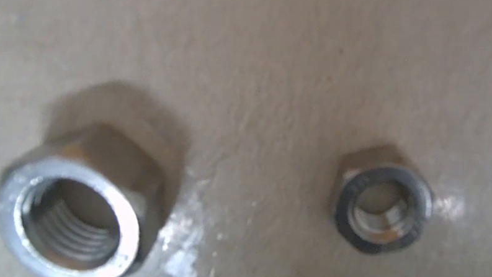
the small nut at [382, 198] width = 1.8 cm.
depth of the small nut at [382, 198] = 8.2 cm.
